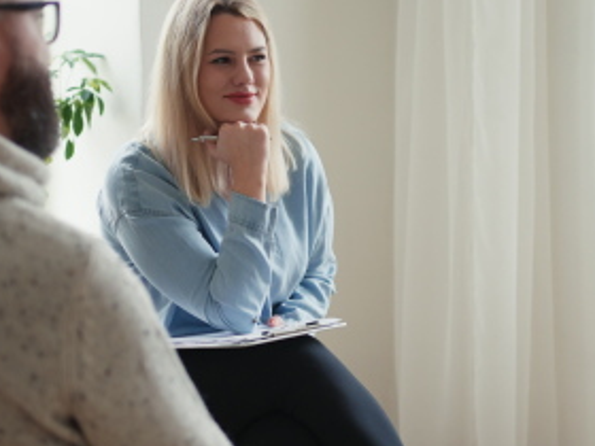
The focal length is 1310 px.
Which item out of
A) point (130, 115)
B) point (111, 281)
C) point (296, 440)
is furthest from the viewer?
point (130, 115)

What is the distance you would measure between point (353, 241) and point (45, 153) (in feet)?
7.47

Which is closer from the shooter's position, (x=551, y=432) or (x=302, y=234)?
(x=302, y=234)

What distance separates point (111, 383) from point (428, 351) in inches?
91.6

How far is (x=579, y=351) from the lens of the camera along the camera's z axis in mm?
3266

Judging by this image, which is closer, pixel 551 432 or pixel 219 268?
pixel 219 268

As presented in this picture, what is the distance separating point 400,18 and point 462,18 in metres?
0.21

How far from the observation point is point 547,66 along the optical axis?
10.7 ft

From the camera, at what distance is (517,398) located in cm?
327

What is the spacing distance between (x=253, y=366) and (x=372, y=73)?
1534 millimetres

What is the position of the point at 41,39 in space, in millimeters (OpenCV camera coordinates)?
(-258, -185, 1336)

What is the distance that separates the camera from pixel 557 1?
10.6 ft

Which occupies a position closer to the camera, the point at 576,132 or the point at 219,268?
the point at 219,268

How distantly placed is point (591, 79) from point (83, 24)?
4.13 ft

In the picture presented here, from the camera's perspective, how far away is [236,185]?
2.34 m

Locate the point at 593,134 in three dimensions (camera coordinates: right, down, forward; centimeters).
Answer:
(73, -22, 318)

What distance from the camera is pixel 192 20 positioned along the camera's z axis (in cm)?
247

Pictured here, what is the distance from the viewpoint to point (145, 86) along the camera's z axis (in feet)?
10.1

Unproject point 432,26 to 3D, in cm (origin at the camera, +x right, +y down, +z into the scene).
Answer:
(35, -50, 334)

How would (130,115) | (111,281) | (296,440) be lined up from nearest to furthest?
(111,281)
(296,440)
(130,115)

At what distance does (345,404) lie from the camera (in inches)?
86.3

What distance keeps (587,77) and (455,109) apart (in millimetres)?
336

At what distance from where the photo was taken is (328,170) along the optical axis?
3551 mm
